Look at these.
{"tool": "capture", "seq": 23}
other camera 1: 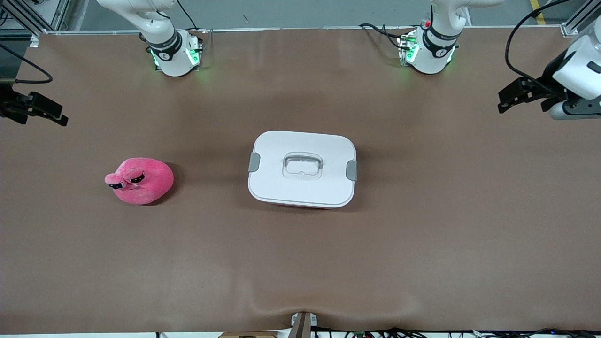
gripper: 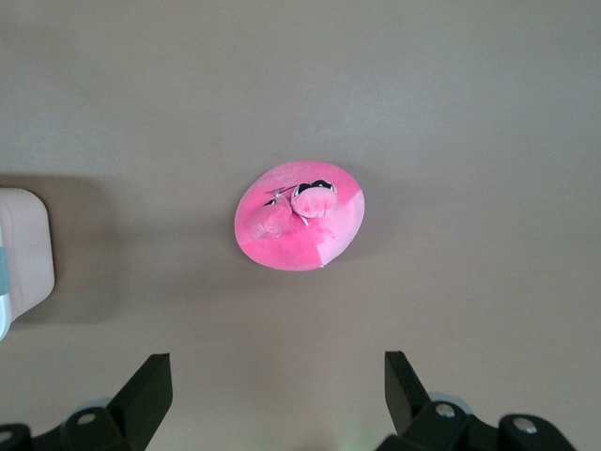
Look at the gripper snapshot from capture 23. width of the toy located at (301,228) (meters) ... 0.18
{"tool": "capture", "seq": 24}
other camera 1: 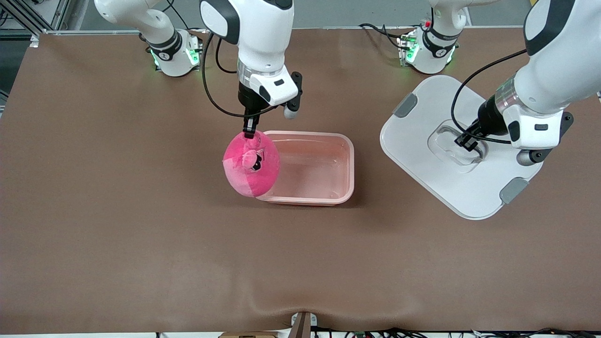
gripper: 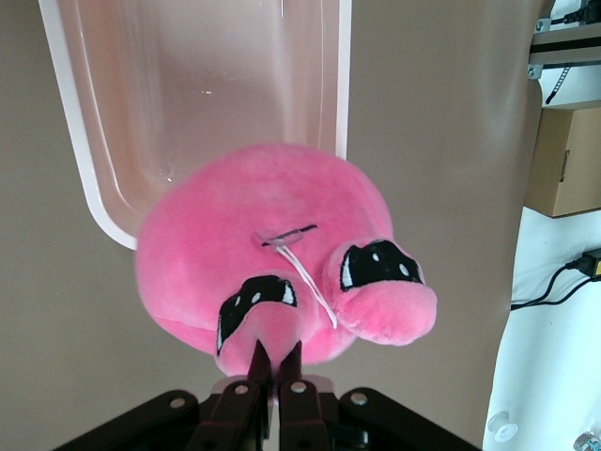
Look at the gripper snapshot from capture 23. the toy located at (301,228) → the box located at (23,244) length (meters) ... 0.41
